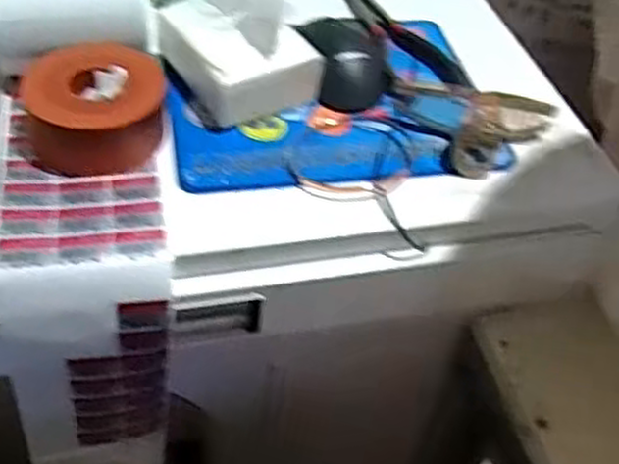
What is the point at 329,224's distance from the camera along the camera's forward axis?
0.52 metres

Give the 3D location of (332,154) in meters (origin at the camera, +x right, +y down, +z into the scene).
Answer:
(0.017, -0.059, 0.565)

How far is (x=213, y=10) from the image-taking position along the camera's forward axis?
1.947 feet

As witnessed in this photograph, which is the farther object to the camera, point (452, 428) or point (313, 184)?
point (452, 428)

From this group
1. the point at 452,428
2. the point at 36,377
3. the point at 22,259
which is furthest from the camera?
the point at 452,428

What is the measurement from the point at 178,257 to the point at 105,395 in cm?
14.5

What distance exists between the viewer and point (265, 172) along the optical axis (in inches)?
21.49

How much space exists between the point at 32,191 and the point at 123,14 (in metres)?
0.16

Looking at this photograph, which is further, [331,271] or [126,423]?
[126,423]

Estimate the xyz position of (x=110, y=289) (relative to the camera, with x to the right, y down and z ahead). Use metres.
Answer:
(-0.130, 0.038, 0.481)

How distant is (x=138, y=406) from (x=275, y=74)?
0.28 meters

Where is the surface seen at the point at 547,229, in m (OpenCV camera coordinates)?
(0.182, -0.002, 0.581)

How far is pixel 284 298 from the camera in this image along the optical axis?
1.736 ft

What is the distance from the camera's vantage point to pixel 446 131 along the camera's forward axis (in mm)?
595

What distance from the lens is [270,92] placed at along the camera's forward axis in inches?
22.60

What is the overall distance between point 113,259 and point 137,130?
124 millimetres

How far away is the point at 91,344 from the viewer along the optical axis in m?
0.50

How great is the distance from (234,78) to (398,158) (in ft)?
0.45

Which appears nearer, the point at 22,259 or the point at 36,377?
the point at 22,259

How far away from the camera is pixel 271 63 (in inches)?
22.21

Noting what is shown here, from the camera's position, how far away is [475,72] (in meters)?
0.66

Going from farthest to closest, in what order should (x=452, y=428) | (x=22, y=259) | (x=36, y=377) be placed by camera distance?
1. (x=452, y=428)
2. (x=36, y=377)
3. (x=22, y=259)

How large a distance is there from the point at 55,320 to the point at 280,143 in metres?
0.21
